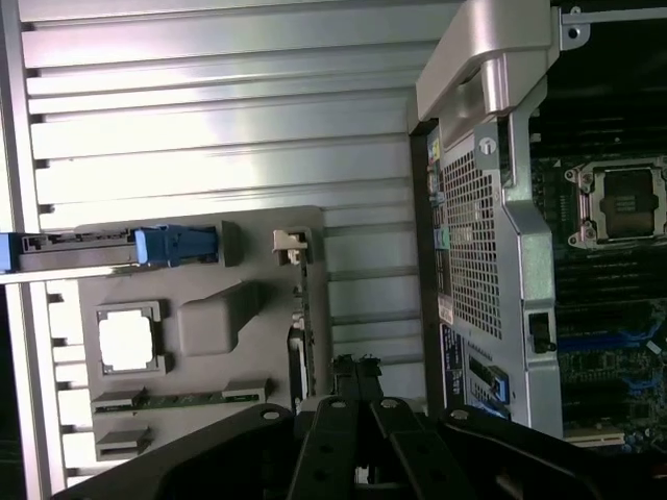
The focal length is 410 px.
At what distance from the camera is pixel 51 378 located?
1.203 ft

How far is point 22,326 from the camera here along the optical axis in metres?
0.364

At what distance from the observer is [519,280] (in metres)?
0.200

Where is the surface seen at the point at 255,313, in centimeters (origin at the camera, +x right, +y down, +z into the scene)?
(-6.5, 4.9, 34.7)

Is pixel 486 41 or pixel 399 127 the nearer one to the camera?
pixel 486 41

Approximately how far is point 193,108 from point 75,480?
0.353m

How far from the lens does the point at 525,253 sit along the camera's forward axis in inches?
7.80

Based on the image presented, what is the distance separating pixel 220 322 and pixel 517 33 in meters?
0.207

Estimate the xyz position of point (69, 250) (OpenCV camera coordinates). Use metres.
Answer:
(-0.135, -0.002, 0.209)

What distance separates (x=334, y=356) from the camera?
368 mm

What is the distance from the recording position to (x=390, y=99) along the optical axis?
0.359 meters

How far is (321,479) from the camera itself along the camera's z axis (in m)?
0.073

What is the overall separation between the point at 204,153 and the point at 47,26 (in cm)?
18.0

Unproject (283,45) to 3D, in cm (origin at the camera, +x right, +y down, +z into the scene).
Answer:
(-4.2, -18.4, 35.7)

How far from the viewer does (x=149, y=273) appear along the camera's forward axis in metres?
0.357

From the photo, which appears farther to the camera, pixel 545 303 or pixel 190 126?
pixel 190 126

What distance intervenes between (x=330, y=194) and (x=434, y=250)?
0.102 meters

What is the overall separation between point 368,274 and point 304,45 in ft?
0.685

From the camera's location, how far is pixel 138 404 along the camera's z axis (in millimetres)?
343

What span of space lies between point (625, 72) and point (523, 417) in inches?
10.35

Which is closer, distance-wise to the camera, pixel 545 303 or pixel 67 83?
pixel 545 303
